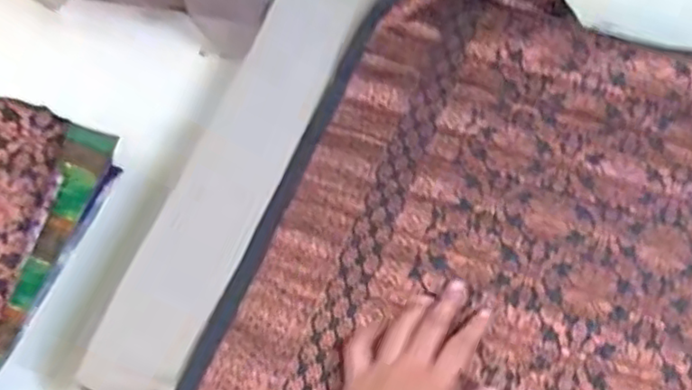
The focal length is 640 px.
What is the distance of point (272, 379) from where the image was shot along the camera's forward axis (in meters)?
0.50

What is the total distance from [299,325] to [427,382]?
0.12 metres

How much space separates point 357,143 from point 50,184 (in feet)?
0.95

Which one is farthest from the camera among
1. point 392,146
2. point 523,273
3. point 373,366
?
point 392,146

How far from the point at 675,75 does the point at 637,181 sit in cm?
12.3

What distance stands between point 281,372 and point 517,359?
18.7 cm

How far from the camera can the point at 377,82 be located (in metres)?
0.62

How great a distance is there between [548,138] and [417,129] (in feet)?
0.40

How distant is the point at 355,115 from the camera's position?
2.010 feet

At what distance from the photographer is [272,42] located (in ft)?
2.17

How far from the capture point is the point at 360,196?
0.57 metres

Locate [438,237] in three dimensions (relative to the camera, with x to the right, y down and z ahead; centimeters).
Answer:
(8.2, 3.7, 54.3)

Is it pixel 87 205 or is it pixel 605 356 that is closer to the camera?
pixel 605 356

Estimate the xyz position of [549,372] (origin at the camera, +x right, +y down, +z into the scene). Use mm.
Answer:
(162, 140, 474)

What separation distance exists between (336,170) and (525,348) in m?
0.23

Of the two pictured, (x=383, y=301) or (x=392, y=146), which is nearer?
(x=383, y=301)

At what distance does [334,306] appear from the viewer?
52.7 centimetres

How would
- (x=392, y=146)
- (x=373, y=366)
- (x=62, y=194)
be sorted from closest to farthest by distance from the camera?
(x=373, y=366) < (x=392, y=146) < (x=62, y=194)

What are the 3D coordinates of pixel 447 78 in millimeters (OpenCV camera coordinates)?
(101, -111, 621)

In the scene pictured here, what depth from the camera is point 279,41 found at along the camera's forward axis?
66.5cm

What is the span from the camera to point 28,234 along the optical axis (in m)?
0.63

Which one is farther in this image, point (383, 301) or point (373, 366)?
point (383, 301)

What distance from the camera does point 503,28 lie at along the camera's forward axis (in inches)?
24.81
